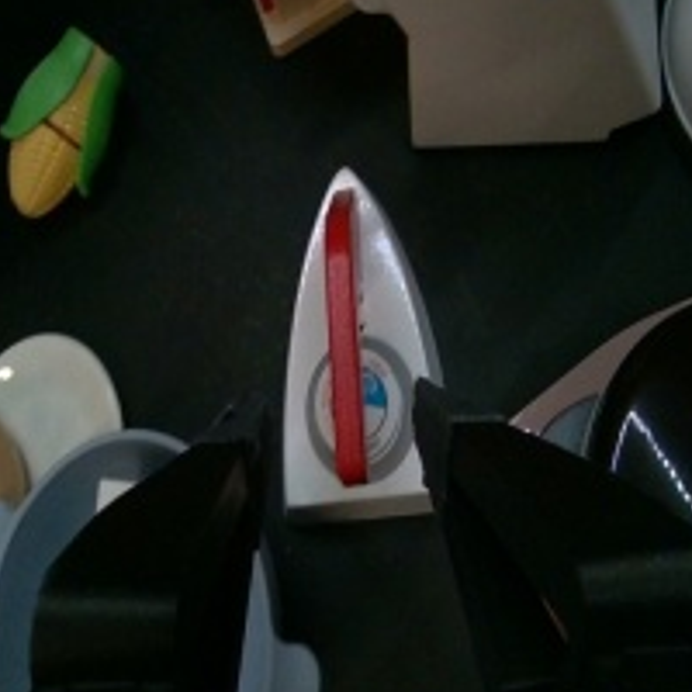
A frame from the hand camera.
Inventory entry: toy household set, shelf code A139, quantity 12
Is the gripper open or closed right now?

The gripper is open.

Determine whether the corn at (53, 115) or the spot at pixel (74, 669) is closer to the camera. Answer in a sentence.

Looking at the corn at (53, 115) and the spot at pixel (74, 669), the camera sits closer to the spot at pixel (74, 669).

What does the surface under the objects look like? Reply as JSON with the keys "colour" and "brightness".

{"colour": "black", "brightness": "dark"}

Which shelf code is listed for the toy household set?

The shelf code listed is A139.

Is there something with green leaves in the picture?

Yes, there is a toy corn cob with green leaves.

